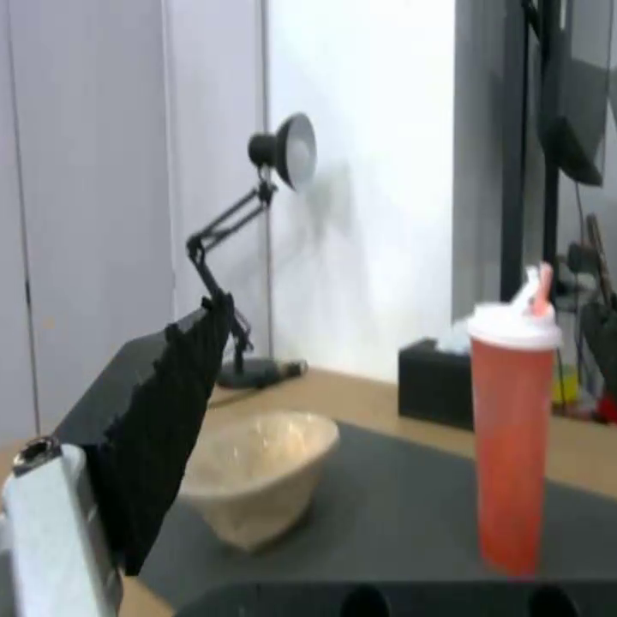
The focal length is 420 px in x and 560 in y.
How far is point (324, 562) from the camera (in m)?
0.432
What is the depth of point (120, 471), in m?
0.075
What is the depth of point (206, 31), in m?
1.174
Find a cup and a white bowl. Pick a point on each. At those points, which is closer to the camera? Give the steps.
Cup: pixel (514, 341), depth ≈ 36.7 cm
White bowl: pixel (266, 451), depth ≈ 53.5 cm
Depths: 36.7 < 53.5
Closer: cup
